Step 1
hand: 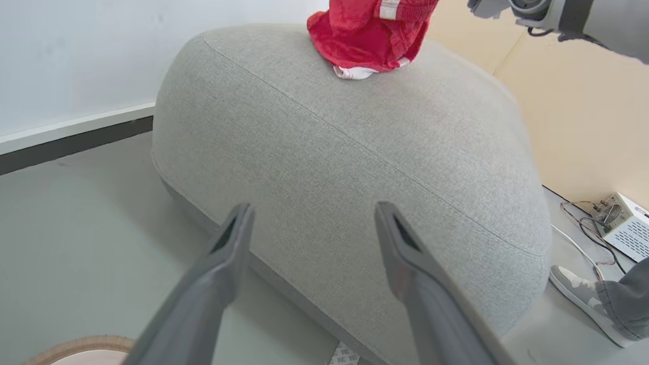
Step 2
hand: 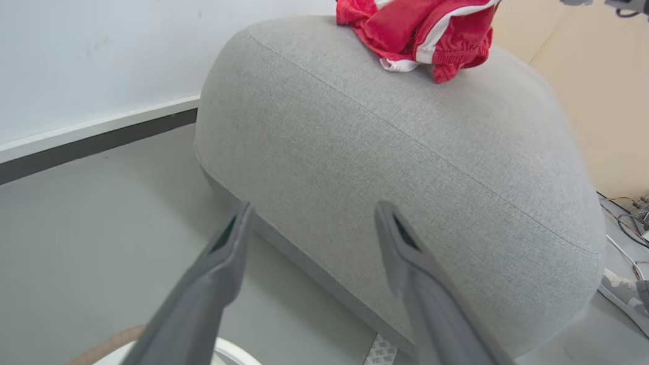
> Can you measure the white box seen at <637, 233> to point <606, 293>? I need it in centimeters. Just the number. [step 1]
68.1
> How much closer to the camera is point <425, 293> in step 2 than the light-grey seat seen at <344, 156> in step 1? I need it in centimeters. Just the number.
25.5
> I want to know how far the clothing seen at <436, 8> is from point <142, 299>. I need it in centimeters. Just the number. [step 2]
52.8
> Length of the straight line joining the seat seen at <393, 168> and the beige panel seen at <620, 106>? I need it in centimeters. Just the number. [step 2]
146.5
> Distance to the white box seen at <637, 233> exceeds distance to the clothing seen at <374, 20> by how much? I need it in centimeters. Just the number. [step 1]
85.4
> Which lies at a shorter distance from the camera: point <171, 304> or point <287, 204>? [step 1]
point <171, 304>
